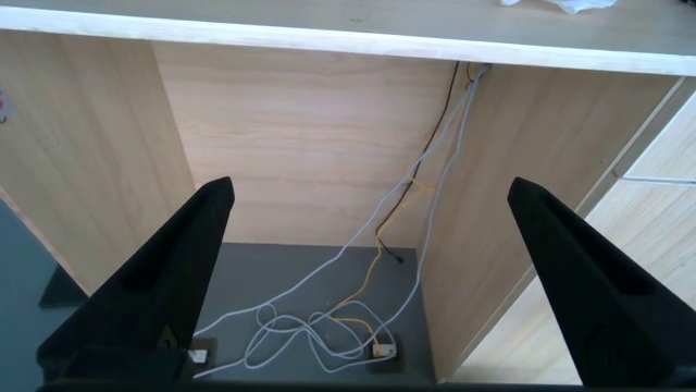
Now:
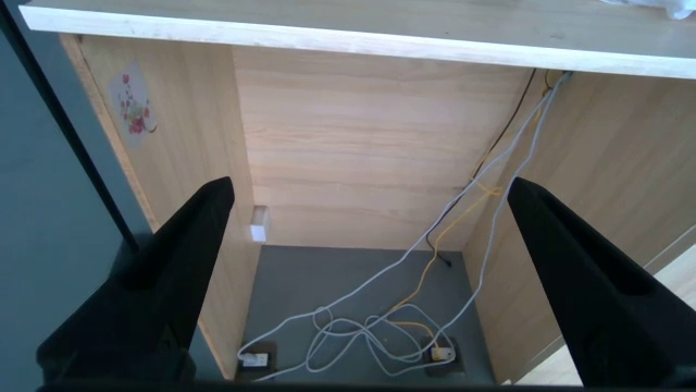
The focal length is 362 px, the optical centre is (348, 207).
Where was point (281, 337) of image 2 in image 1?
[219, 333]
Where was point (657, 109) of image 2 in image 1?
[548, 99]
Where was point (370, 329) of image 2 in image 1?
[312, 325]
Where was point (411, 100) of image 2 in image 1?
[338, 95]
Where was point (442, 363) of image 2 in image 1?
[381, 359]
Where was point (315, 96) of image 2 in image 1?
[242, 91]
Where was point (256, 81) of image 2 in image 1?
[180, 76]
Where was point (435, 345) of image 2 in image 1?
[375, 342]
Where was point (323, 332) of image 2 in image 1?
[265, 329]
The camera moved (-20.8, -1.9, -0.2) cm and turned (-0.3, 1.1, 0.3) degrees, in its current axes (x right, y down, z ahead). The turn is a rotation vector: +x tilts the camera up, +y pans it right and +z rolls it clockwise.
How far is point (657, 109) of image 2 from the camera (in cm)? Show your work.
Match in image 1: (548, 99)
Lens distortion: small
Corrected for the turn = (548, 99) rotated by (0.3, -1.1, -0.3) degrees = (539, 97)
Disparity in x = 539 - 657 = -118 px
Pixels from centre = 539 - 348 = 191 px
Depth = (focal length * move right - pixels from centre * move ahead) / disparity = (362 * (-20.8) - 191 * (-0.2)) / (-118) = (-7529.6 - (-38.2)) / (-118) = -7491.4 / (-118) = 63.5 cm
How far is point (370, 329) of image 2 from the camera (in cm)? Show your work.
Match in image 1: (312, 325)
Lens distortion: small
Corrected for the turn = (312, 325) rotated by (0.3, -1.1, -0.3) degrees = (306, 323)
Disparity in x = 306 - 370 = -64 px
Pixels from centre = 306 - 348 = -42 px
Depth = (focal length * move right - pixels from centre * move ahead) / disparity = (362 * (-20.8) - (-42) * (-0.2)) / (-64) = (-7529.6 - 8.4) / (-64) = -7538 / (-64) = 117.8 cm
